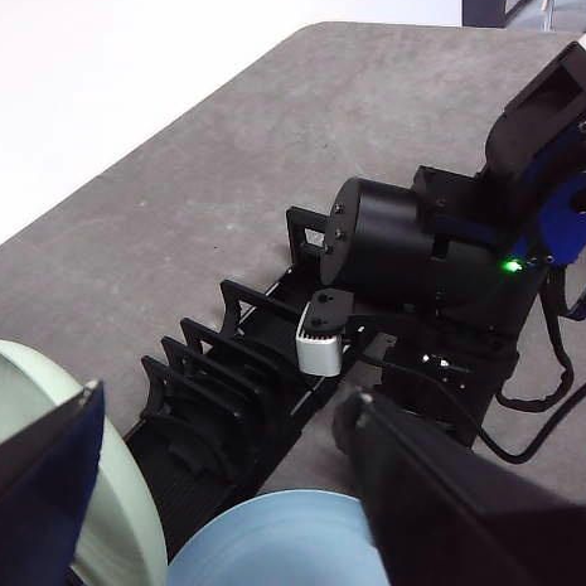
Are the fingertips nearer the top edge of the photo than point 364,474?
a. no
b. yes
b

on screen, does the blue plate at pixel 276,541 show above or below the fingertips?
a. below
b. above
a

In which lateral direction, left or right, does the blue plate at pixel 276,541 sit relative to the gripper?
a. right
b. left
a

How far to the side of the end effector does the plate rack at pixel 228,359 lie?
0.004 m to the right

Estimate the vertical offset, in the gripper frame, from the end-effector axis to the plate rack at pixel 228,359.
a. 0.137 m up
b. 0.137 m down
b

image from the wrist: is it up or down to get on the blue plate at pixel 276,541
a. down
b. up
a

